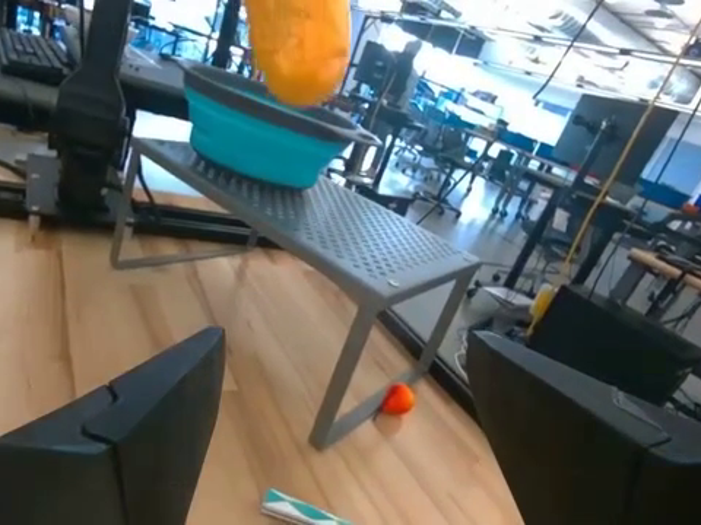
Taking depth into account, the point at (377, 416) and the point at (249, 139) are 29.3 cm apart.
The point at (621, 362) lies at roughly 220.6 cm from the camera.
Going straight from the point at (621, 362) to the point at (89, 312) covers 232.7 cm.
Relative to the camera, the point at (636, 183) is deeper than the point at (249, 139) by 230.9 cm.
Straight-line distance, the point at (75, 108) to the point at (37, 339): 28.2 cm.
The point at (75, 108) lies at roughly 51.5 cm from the camera.
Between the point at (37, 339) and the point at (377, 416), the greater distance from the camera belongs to the point at (377, 416).
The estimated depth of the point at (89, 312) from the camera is 43.6 cm.
